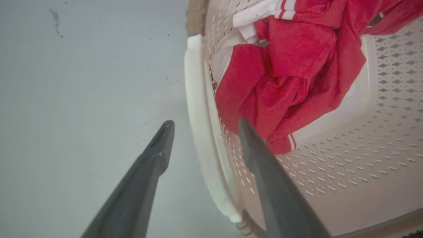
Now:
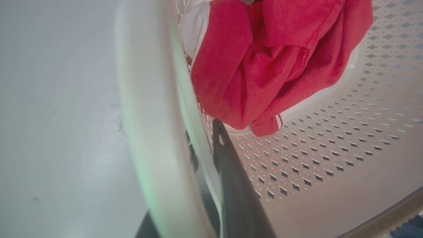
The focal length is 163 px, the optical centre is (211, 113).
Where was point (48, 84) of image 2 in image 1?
[81, 135]
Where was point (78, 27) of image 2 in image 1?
[118, 84]
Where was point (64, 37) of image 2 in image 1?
[103, 93]
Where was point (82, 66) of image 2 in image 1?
[116, 120]
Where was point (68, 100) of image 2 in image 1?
[96, 153]
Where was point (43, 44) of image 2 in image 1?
[84, 98]
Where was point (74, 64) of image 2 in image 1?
[109, 117]
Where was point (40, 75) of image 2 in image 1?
[76, 127]
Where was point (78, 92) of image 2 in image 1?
[107, 146]
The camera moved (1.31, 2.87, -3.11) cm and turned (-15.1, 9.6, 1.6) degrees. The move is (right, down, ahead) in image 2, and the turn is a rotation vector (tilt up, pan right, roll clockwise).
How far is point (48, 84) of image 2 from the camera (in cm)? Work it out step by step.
Match in image 1: (81, 135)
Lens distortion: too large to triangulate
Estimated depth ≈ 26.3 cm
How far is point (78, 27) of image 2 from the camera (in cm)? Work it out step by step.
Match in image 1: (118, 84)
Lens distortion: too large to triangulate
Estimated depth ≈ 24.7 cm
